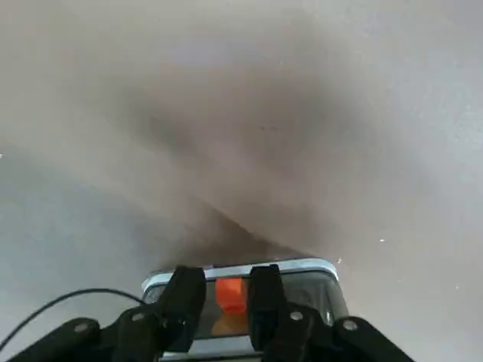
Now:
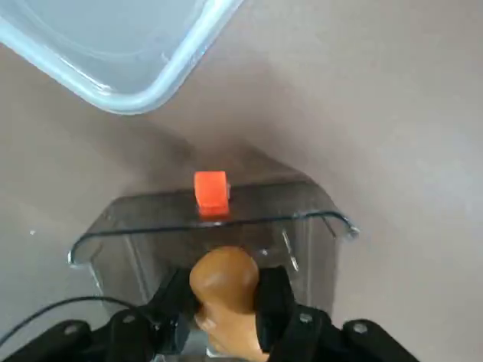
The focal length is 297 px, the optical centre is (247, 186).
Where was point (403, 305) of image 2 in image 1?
[441, 253]
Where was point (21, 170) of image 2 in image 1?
out of view
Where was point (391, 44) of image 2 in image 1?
out of view
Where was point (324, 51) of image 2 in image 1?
out of view
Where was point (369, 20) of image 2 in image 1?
out of view
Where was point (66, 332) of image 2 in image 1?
on the gripper
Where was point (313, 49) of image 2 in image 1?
out of view
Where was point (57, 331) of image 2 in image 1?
on the gripper
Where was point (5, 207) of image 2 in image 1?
out of view
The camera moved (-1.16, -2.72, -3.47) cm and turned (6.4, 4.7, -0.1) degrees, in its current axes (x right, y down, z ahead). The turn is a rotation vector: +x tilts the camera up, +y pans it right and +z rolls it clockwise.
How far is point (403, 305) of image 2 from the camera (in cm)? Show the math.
Same point in image 1: (441, 253)
Lens distortion: small
Without the rotation = (441, 253) rotated by (-6.4, -4.7, 0.1) degrees = (413, 285)
Shift in y = 285 − 305 = -20 px
Pixels from centre = 285 − 186 = 99 px
Depth = (focal length × move down − pixels from centre × move ahead) ÷ shift = (297 × (-2.72) − 99 × (-3.47)) ÷ (-20) = (-807.84 − (-343.53)) ÷ (-20) = -464.31 ÷ (-20) = 23.2 cm
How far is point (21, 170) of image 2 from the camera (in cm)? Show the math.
Same point in image 1: out of view, so can't triangulate
Depth by eye ≈ 16.1 cm
